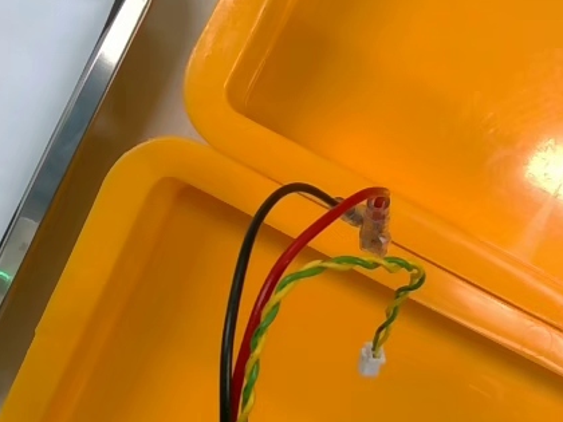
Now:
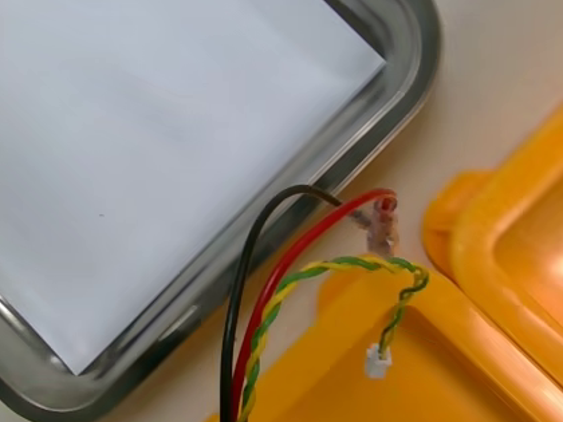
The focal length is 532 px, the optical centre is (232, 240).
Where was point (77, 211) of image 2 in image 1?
out of view
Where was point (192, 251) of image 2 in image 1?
[11, 205]
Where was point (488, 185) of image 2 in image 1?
[202, 39]
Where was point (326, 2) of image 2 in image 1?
out of view
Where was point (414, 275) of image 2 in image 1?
moved
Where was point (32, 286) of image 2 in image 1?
out of view
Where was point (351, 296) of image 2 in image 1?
[112, 183]
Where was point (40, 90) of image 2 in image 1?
out of view
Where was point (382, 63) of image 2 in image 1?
out of view
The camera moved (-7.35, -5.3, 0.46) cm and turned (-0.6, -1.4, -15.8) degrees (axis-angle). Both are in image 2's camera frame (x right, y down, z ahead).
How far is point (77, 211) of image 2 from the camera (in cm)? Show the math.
Same point in image 1: out of view, so can't triangulate
Estimated depth ~ 25.9 cm
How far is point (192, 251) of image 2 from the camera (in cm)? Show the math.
Same point in image 1: (11, 205)
Lens distortion: small
Without the rotation = (11, 205) rotated by (0.6, 1.4, 15.8) degrees = (44, 143)
Disparity in x = 44 - 192 = -148 px
Pixels from centre = 44 - 232 = -188 px
Depth = (focal length * move right - pixels from centre * move ahead) / disparity = (532 * (-7.35) - (-188) * 0.46) / (-148) = (-3910.2 - (-86.48)) / (-148) = -3823.72 / (-148) = 25.8 cm
